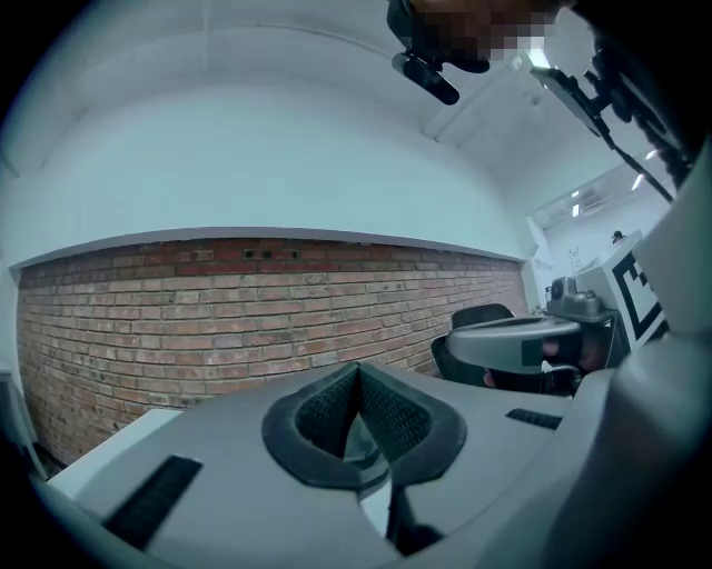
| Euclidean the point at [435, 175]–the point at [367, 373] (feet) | 5.3 |
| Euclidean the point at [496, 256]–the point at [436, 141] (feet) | 4.8 |
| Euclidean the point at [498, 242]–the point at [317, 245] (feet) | 6.2 |
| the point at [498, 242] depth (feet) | 4.9 |
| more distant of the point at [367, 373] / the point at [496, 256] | point at [496, 256] |
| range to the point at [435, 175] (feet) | 4.0 |
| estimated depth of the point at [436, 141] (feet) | 5.0 |
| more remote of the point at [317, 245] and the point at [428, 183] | point at [428, 183] |
